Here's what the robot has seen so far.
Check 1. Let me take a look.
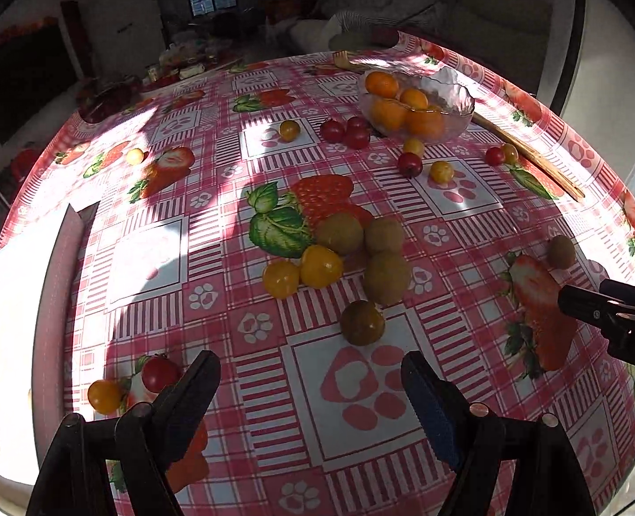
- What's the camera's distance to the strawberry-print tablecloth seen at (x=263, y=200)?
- Roughly 0.198m
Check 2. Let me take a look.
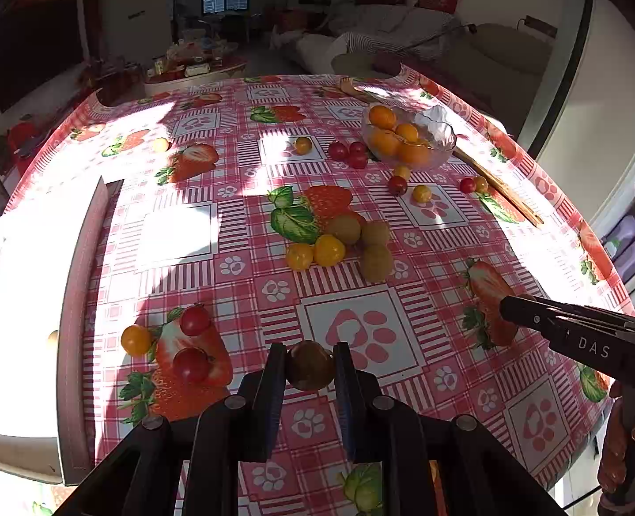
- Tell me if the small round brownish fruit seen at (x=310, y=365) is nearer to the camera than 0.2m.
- Yes
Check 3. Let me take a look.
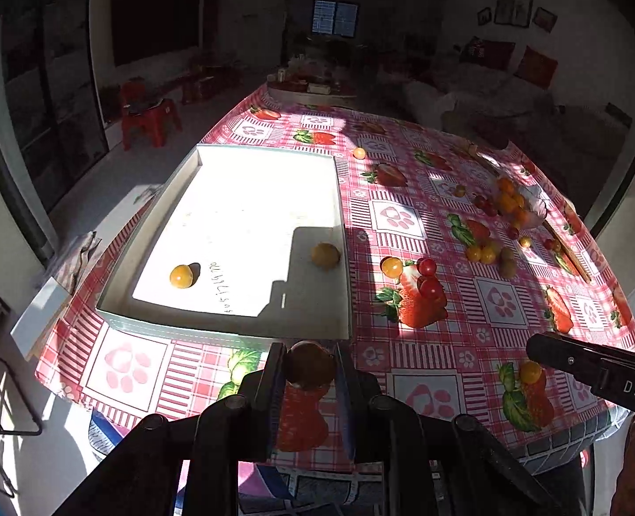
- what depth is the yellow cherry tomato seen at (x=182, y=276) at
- Roughly 0.217m
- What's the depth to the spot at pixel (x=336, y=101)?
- Roughly 1.654m
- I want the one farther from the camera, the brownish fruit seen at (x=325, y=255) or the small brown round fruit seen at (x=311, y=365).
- The brownish fruit
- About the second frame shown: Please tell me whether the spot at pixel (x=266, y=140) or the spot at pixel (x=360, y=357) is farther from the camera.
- The spot at pixel (x=266, y=140)
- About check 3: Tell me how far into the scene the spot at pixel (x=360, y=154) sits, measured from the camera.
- Roughly 0.452m
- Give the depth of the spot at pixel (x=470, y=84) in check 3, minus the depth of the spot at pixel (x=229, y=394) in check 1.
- 1.807m
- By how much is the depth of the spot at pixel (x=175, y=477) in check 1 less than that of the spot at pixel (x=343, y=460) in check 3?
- 0.059m
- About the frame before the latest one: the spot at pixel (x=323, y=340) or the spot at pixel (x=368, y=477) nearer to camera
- The spot at pixel (x=368, y=477)
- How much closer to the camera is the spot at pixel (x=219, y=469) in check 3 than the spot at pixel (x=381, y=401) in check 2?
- 0.029m
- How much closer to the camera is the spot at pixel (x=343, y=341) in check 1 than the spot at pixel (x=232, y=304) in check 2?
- 0.045m
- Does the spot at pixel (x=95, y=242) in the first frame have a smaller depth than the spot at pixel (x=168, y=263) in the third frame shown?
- Yes
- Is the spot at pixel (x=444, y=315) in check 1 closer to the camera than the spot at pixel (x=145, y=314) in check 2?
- Yes
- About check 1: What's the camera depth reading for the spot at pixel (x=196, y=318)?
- Roughly 0.146m
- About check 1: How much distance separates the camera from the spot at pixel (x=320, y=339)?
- Roughly 0.135m
